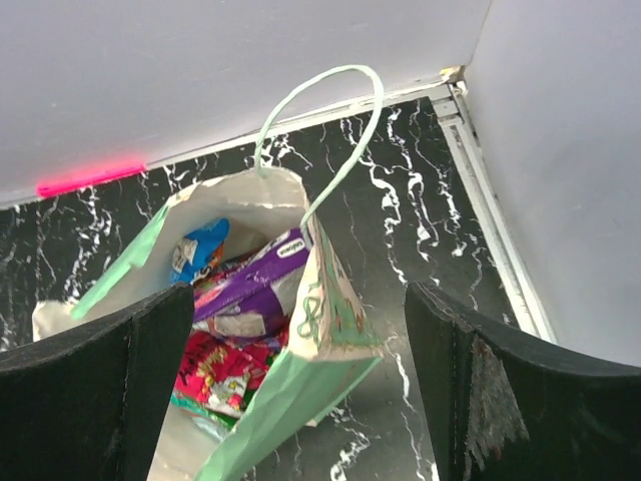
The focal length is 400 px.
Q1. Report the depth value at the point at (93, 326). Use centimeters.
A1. 9.7 cm

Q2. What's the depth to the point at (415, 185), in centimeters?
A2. 51.7 cm

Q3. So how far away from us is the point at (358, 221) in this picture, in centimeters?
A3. 50.9 cm

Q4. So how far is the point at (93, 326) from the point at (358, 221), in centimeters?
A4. 42.8 cm

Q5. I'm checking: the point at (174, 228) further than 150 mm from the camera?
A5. Yes

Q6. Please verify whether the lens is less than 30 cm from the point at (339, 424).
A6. No

